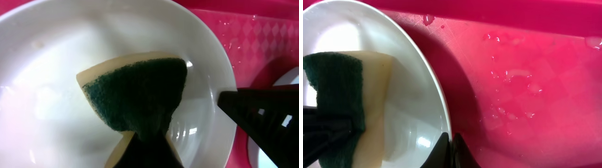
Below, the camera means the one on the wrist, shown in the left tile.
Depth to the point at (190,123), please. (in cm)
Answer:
Approx. 13.1 centimetres.
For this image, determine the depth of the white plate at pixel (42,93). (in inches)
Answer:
Approx. 3.3 inches.
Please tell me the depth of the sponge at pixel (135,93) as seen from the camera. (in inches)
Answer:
Approx. 3.0 inches.
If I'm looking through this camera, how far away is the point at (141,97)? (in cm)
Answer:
Approx. 7.7 centimetres.
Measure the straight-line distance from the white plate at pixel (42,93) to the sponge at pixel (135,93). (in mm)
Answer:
Approx. 53 millimetres.
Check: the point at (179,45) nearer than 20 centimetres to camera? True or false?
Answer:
True.
